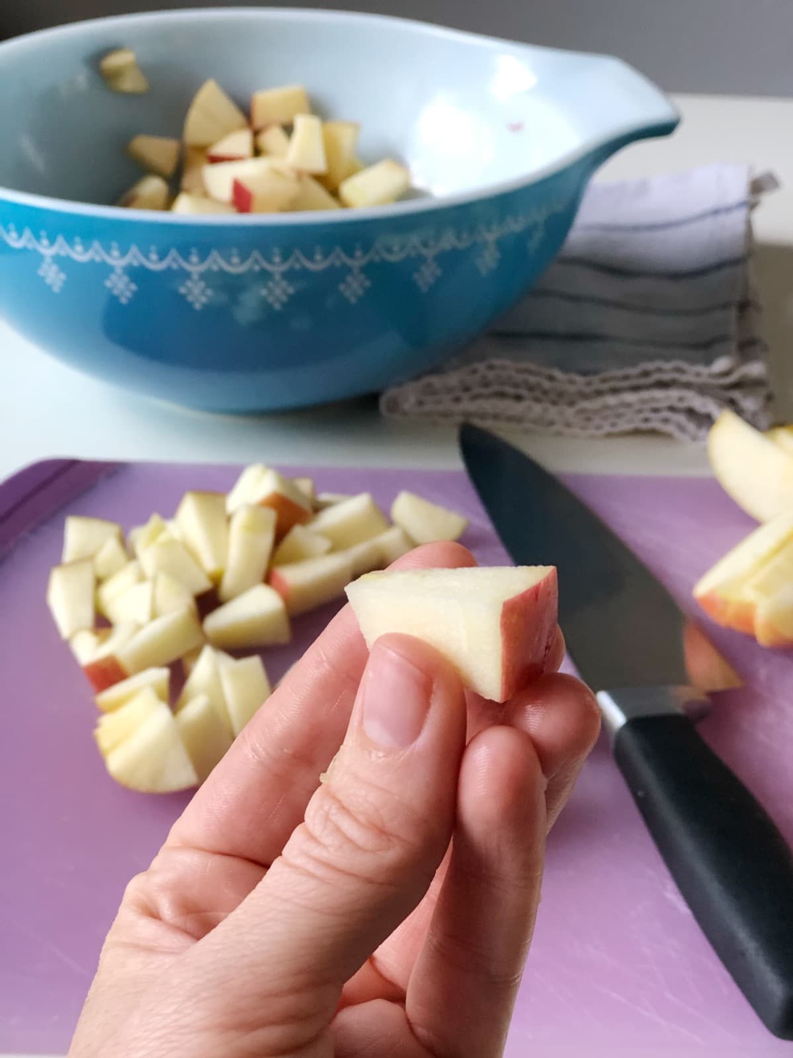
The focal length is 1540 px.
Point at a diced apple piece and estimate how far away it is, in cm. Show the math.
Pixel: (468, 619)
Opposite edges: (347, 594), (555, 636)
Span in pixels = √((555 − 347)² + (636 − 594)²) = 212 px
Real span ≈ 3.7 cm
Distance = focal length × real span ÷ span in pixels = 1540 × 3.7 ÷ 212 = 26.9 cm
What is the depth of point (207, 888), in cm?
29.8
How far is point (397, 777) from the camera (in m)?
0.25
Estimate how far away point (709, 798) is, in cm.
33.4
